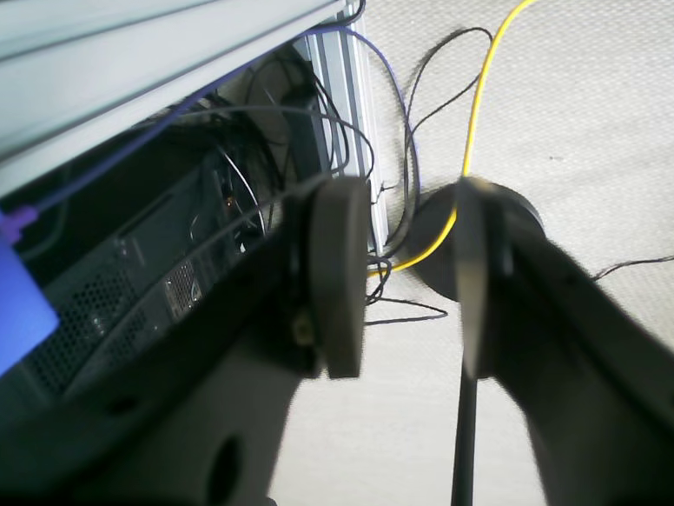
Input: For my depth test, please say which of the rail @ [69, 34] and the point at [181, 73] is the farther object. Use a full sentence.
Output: Between the rail @ [69, 34] and the point at [181, 73], the one lying at greater depth is the point at [181, 73].
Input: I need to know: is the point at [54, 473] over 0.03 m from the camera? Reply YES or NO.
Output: YES
